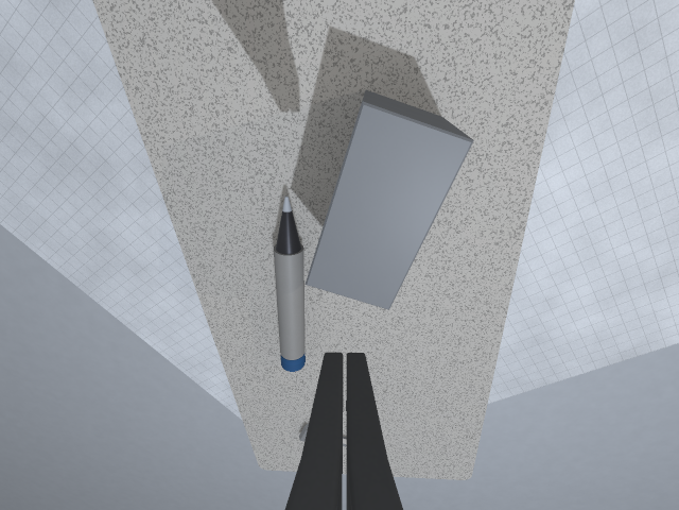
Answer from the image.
### closer one? the box at (385, 199) / the marker at (290, 291)
Options: the box | the marker
the box

### closer one? the spot at (232, 34) / the spot at (276, 485)
Options: the spot at (232, 34) | the spot at (276, 485)
the spot at (232, 34)

### closer one? the spot at (508, 304) / the spot at (521, 426)
Options: the spot at (521, 426) | the spot at (508, 304)
the spot at (508, 304)

### closer one? the spot at (519, 56) / the spot at (608, 478)
Options: the spot at (519, 56) | the spot at (608, 478)
the spot at (519, 56)

### Estimate, in the real 3D scene, the distance from the box at (385, 199) to the marker at (290, 291).
Options: 5.8cm | 10.1cm | 17.8cm
10.1cm

### So how far away from us is the spot at (629, 268) in this picture?
Options: 19.3cm | 115.7cm | 35.1cm | 63.7cm
19.3cm

### How distant is the spot at (232, 34) from the spot at (608, 478)?
Options: 265.4cm | 107.2cm | 168.6cm
265.4cm

